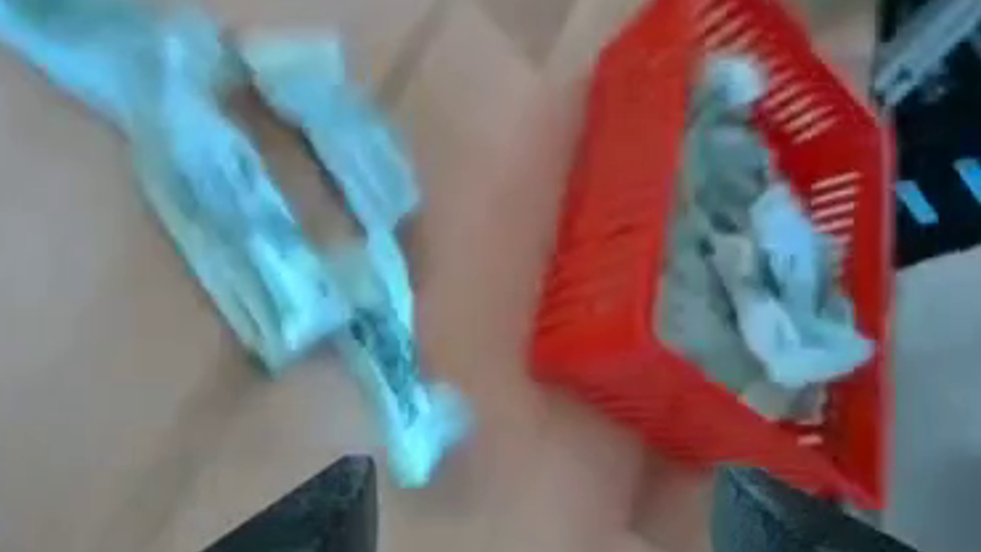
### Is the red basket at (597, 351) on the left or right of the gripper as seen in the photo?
Right

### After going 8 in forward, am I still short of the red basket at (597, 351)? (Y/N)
N

